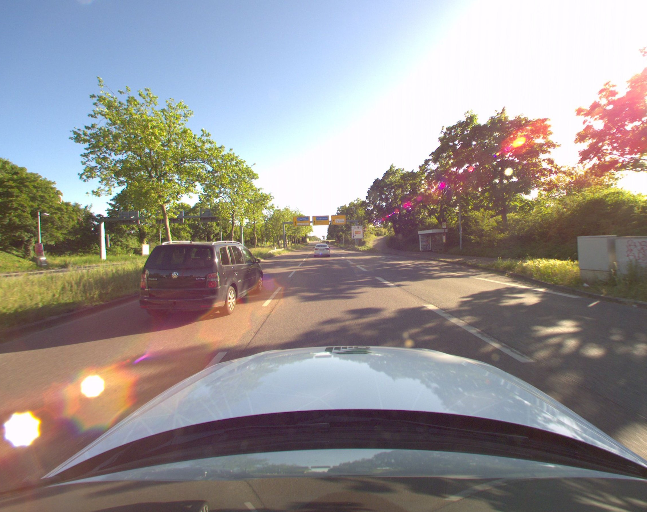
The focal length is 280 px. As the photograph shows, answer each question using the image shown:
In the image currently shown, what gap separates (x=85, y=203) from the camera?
51302 millimetres

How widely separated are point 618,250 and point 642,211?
856 centimetres

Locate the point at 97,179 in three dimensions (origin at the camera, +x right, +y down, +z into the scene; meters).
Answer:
(-11.84, -3.99, 15.31)

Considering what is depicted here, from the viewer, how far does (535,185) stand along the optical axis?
20681 mm

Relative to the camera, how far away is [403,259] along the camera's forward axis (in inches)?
879

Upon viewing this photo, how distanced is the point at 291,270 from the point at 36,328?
10255 mm

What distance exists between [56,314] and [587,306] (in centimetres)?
1092

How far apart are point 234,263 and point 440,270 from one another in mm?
10593

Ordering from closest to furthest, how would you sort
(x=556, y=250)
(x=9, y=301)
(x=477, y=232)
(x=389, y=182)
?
(x=9, y=301) → (x=556, y=250) → (x=477, y=232) → (x=389, y=182)

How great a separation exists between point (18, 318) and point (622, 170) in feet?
78.0

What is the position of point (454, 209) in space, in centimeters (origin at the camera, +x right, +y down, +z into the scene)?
(1537, -536, 3098)

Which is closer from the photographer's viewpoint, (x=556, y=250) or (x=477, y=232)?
(x=556, y=250)

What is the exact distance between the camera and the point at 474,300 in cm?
657

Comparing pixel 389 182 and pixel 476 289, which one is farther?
pixel 389 182

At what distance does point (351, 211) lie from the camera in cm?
6553

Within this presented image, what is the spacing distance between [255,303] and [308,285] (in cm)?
297

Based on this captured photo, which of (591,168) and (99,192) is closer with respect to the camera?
(591,168)

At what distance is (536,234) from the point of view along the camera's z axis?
54.6 feet

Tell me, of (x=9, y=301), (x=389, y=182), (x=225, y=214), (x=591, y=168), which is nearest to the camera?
(x=9, y=301)

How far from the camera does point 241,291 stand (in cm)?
713

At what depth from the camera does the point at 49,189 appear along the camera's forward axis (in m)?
35.7

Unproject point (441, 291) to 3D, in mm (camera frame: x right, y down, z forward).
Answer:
(3516, 1019, 8009)

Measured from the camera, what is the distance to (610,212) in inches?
503
